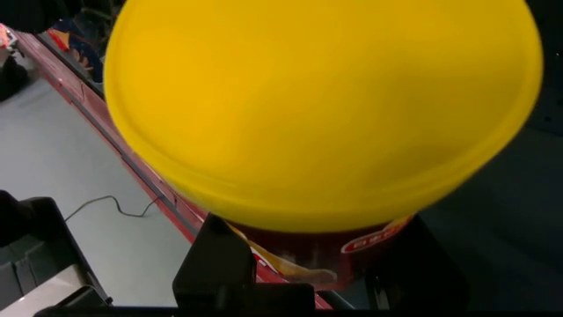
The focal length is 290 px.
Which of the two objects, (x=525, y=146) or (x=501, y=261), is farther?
(x=525, y=146)

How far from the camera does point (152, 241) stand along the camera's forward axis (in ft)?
4.244

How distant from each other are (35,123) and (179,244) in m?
1.524

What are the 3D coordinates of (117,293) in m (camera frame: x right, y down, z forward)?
(-0.672, 0.559, 1.192)

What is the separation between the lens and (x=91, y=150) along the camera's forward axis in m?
1.705

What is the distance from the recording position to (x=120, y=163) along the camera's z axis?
1.601m

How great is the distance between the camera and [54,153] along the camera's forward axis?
5.697ft

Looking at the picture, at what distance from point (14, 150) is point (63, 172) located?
503 millimetres

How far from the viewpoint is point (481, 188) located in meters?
0.268

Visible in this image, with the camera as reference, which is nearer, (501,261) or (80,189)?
(501,261)

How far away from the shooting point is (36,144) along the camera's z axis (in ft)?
5.944

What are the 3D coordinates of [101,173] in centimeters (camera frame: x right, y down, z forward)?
(-98.2, 8.0, 158.9)

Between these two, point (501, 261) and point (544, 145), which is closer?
point (501, 261)

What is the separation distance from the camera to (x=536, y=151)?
289mm

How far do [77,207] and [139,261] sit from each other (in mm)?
522

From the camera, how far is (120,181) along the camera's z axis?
60.29 inches

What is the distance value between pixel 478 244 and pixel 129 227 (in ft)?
4.751

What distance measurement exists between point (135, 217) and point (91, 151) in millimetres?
610

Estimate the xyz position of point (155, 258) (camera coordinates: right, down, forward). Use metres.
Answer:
(-0.537, 0.431, 1.245)

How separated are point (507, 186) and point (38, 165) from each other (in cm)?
218.1

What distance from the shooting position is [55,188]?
1.580 meters

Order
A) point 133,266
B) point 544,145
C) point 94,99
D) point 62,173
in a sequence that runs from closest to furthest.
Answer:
point 544,145
point 94,99
point 133,266
point 62,173

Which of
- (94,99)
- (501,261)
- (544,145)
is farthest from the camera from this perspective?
(94,99)
